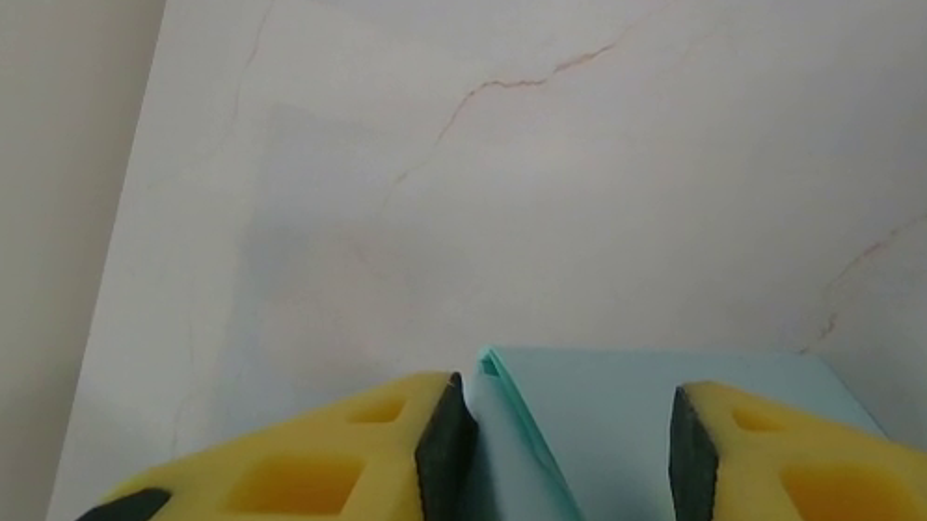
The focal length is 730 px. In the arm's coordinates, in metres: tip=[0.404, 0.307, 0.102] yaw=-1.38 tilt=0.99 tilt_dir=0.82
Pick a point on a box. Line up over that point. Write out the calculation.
Box: at (622, 453)
Where the gripper would land: (633, 411)
Error right in the image ≈ -0.001 m
Error up in the image ≈ -0.006 m
Image right, in the arm's axes = (cos(yaw), sin(yaw)) = (cos(-1.38), sin(-1.38)) = (0.190, -0.982)
Image up, in the arm's axes = (-sin(yaw), cos(yaw)) = (0.982, 0.190)
Move = error right × image right + error up × image up = -0.001 × (0.190, -0.982) + (-0.006) × (0.982, 0.190) = (-0.006, 0.000) m
New position = tip + move = (0.404, 0.307) + (-0.006, 0.000) = (0.398, 0.307) m
Distance to move = √((-0.006)² + 0.000²) = 0.006 m
Lined up before moving (within 0.02 m)? 0.006 < 0.02, so yes
